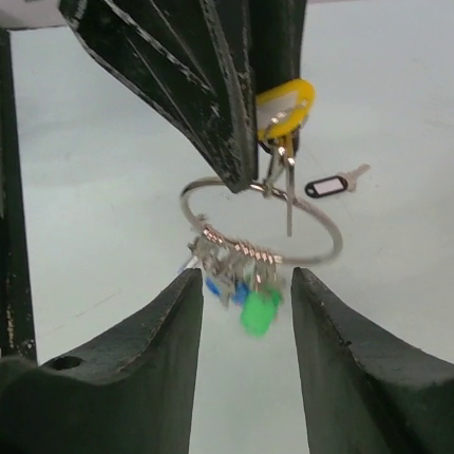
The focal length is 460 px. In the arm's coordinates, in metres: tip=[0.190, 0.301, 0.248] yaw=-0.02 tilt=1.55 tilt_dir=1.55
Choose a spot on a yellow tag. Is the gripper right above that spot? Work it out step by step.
Yellow tag: at (286, 99)
Spot straight below the gripper: (217, 445)
Gap right in the picture ≈ 0.010 m
Gap up in the picture ≈ 0.047 m
Picture right, in the arm's axes = (cos(yaw), sin(yaw)) = (cos(-0.02), sin(-0.02)) = (1.000, -0.020)
Picture up, in the arm's axes = (-sin(yaw), cos(yaw)) = (0.020, 1.000)
Move = gap right * picture right + gap up * picture up = 0.010 * (1.000, -0.020) + 0.047 * (0.020, 1.000) = (0.011, 0.047) m
Target = tip + move = (0.190, 0.301) + (0.011, 0.047) = (0.201, 0.348) m
Distance to move = sqrt(0.011^2 + 0.047^2) = 0.048 m
Lined up (within 0.02 m)? 0.048 >= 0.02, so no
